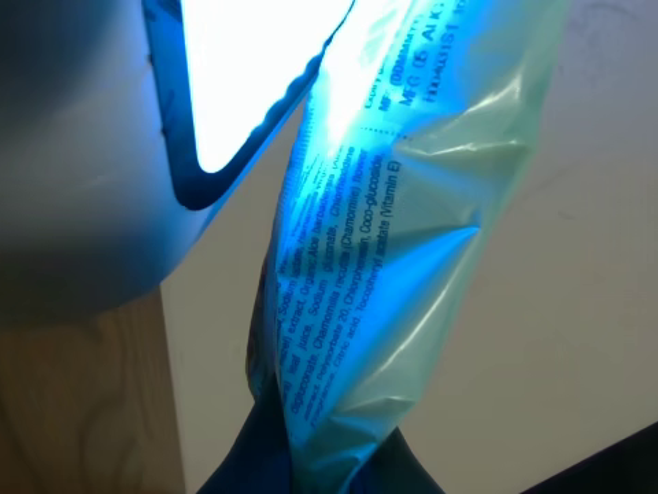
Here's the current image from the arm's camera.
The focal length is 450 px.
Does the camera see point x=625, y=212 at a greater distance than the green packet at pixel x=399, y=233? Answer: yes
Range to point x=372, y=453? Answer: About 6.4 centimetres from the camera.
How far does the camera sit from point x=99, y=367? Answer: The camera is 22.9 centimetres from point x=99, y=367.
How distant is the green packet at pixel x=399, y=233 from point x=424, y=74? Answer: Around 2.4 centimetres, point to point.
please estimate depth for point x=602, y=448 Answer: That's 37.1 centimetres.
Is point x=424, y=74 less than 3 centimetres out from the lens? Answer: no
